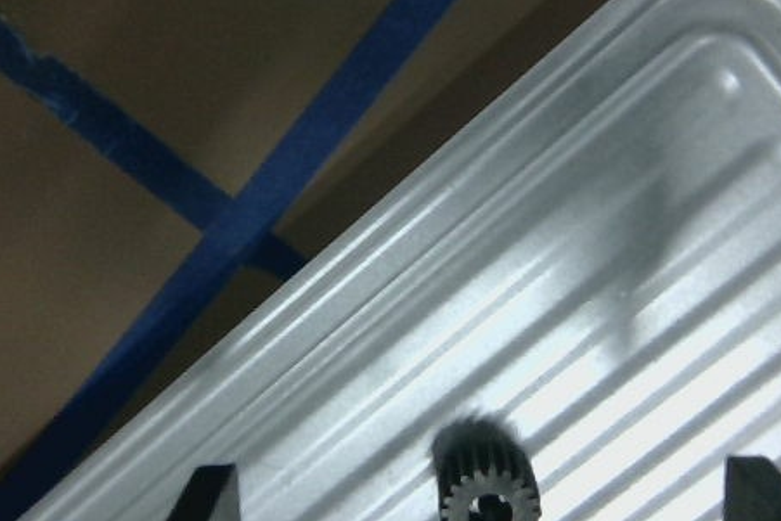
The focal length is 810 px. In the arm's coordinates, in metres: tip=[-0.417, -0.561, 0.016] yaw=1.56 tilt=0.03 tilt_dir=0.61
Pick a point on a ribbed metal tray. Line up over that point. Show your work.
Ribbed metal tray: at (681, 258)
Where the gripper would land: (472, 458)
Gap right in the picture ~ 0.045 m
Gap up in the picture ~ 0.040 m
Picture right, in the arm's axes = (cos(yaw), sin(yaw)) = (cos(1.56), sin(1.56)) = (0.011, 1.000)
Picture up, in the arm's axes = (-sin(yaw), cos(yaw)) = (-1.000, 0.011)
Move = gap right * picture right + gap up * picture up = 0.045 * (0.011, 1.000) + 0.040 * (-1.000, 0.011) = (-0.040, 0.045) m
Target = tip + move = (-0.417, -0.561) + (-0.040, 0.045) = (-0.457, -0.516) m
Length of the move = sqrt((-0.040)**2 + 0.045**2) = 0.060 m
Lined up to begin with (within 0.02 m)? 0.060 >= 0.02, so no
